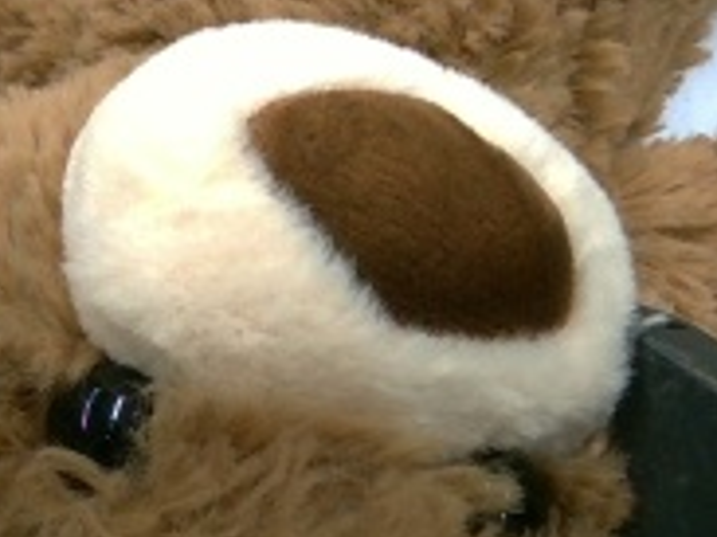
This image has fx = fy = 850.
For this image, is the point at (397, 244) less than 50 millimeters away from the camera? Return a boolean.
false
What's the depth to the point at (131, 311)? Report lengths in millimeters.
84 millimeters
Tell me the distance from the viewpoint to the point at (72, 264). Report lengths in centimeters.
8.6 centimeters
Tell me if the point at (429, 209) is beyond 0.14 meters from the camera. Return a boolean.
false
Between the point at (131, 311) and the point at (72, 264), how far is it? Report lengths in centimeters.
0.9 centimeters
